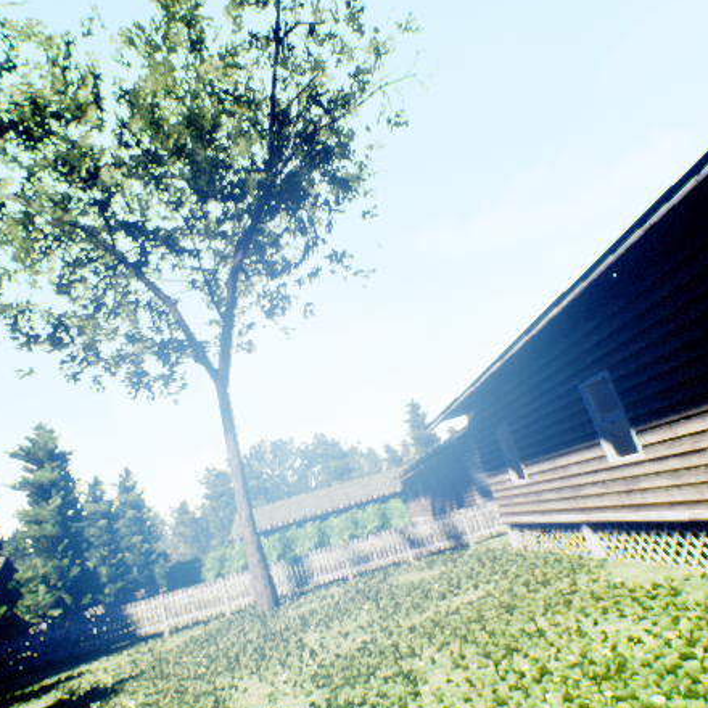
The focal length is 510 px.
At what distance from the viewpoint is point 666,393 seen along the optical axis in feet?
26.1

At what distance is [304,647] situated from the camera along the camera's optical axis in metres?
9.63

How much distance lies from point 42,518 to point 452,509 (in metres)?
24.9

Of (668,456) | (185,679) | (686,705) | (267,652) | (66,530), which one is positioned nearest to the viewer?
(686,705)

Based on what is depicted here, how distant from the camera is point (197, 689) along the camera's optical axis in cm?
853

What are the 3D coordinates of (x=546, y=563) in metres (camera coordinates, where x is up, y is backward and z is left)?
(-4.85, -11.74, -4.35)

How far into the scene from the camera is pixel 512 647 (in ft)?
21.8

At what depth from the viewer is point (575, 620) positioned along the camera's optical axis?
7128 mm

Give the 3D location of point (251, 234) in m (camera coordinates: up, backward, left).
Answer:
(4.66, -20.81, 4.16)

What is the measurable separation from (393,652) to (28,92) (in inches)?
576

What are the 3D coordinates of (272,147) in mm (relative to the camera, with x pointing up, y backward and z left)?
(7381, -19370, 3049)

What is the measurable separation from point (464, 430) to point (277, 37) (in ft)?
57.4

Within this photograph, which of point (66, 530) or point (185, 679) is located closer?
point (185, 679)

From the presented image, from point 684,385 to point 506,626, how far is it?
14.3 feet

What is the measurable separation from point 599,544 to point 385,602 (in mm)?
5039

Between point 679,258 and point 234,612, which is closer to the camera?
point 679,258

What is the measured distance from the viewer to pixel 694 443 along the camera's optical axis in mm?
7654

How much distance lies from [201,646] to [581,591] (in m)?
9.54

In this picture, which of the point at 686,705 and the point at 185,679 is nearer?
the point at 686,705

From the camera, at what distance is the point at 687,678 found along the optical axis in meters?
4.72

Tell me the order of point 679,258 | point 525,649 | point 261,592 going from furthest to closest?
point 261,592 → point 679,258 → point 525,649

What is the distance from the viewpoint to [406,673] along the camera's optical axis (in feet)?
22.0

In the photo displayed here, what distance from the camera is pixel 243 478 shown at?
1861cm
